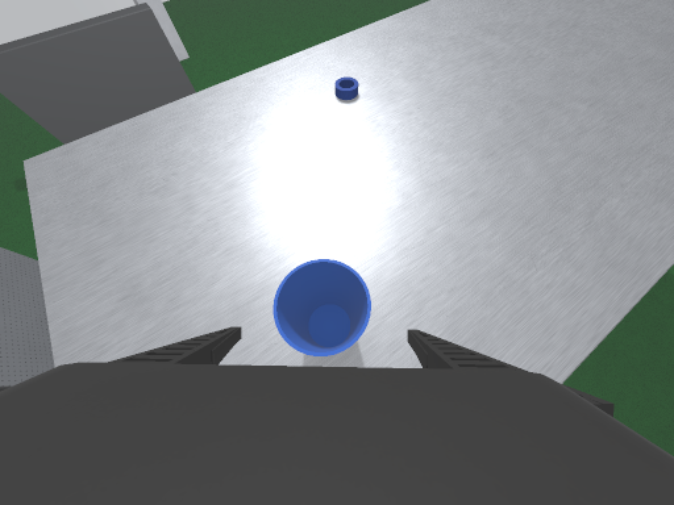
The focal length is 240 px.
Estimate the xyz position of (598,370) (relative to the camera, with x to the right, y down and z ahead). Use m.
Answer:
(1.182, 0.533, 1.098)

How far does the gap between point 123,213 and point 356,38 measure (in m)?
0.67

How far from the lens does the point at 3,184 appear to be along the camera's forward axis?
171.1cm

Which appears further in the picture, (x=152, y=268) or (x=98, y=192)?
(x=98, y=192)

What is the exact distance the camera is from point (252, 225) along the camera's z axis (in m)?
0.38

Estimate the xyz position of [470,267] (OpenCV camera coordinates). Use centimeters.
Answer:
(18.8, 2.1, 34.2)

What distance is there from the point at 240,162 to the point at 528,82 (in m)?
0.63

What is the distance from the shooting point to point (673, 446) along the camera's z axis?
0.97 metres

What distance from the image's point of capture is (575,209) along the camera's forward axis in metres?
0.38

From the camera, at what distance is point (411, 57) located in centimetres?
58.1

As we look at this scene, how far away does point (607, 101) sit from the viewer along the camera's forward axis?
0.49 meters

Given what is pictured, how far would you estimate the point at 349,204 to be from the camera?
0.40 metres

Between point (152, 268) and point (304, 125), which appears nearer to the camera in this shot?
point (152, 268)

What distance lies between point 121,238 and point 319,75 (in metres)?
0.52

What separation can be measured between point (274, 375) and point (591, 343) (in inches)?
16.24

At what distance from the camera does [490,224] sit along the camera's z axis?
37.2cm

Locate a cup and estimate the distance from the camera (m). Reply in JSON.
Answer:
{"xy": [321, 308], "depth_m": 0.319}

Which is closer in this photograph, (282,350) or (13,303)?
(282,350)
